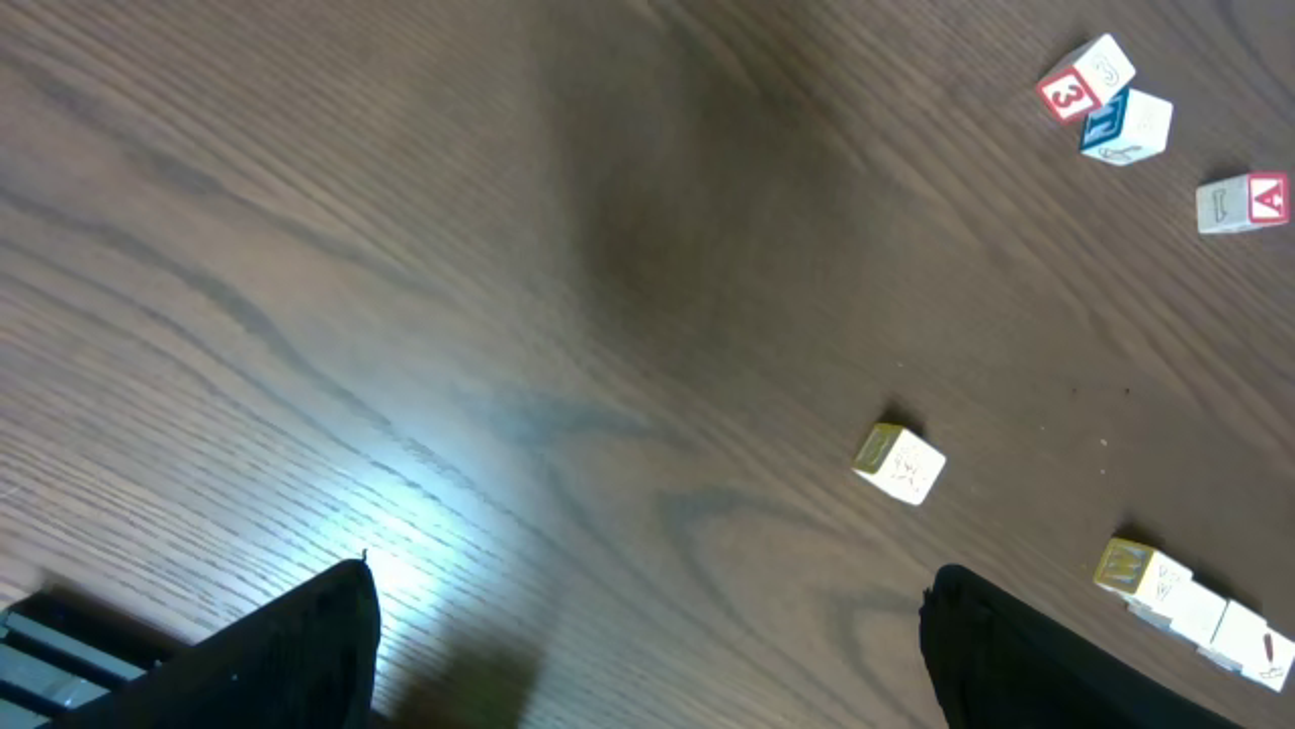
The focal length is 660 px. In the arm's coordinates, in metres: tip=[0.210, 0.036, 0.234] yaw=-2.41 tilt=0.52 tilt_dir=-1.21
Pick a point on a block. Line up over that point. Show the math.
Block: at (1085, 79)
Spot straight below the gripper: (551, 442)
Error right in the image ≈ 0.287 m
Error up in the image ≈ 0.202 m
Image right, in the arm's axes = (cos(yaw), sin(yaw)) = (cos(-2.41), sin(-2.41)) = (-0.744, -0.668)
Image up, in the arm's axes = (-sin(yaw), cos(yaw)) = (0.668, -0.744)
Move = error right × image right + error up × image up = 0.287 × (-0.744, -0.668) + 0.202 × (0.668, -0.744) = (-0.079, -0.342) m
Goal = tip + move = (0.210, 0.036) + (-0.079, -0.342) = (0.131, -0.306) m
Distance to move = √((-0.079)² + (-0.342)²) = 0.351 m
Already lined up (within 0.02 m)? 0.351 ≥ 0.02, so no
